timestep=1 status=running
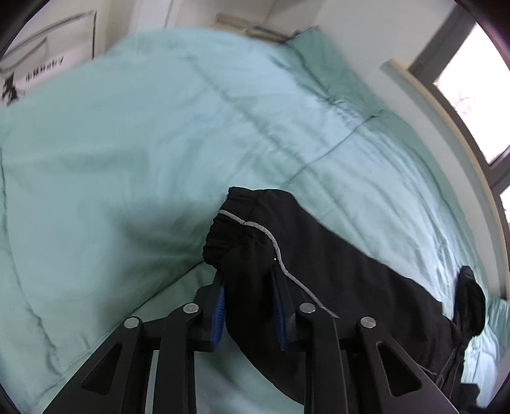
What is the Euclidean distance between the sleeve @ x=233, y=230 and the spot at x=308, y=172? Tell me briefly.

Roughly 5.0 inches in a straight line.

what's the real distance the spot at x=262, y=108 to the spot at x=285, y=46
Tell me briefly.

~18.2 inches

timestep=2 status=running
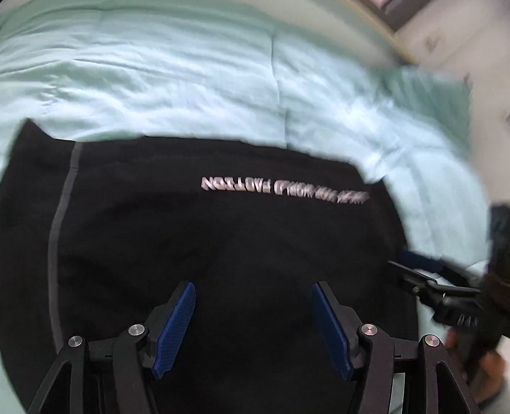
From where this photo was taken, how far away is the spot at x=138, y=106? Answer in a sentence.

That's 9.0 inches.

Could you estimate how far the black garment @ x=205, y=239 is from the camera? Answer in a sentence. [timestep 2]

It's roughly 6.4 inches from the lens.

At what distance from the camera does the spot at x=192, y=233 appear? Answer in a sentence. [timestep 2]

It's 6.3 inches away.

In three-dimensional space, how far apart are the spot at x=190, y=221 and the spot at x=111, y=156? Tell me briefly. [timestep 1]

About 3.4 inches.

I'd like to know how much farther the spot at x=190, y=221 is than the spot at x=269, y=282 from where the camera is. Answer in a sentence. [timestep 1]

The gap is 1.1 inches.

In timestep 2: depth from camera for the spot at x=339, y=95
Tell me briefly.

Looks like 17.9 inches.

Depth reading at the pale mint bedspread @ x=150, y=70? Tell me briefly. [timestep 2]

Maybe 9.9 inches.

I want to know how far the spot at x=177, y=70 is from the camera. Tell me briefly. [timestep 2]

Close to 10.9 inches.

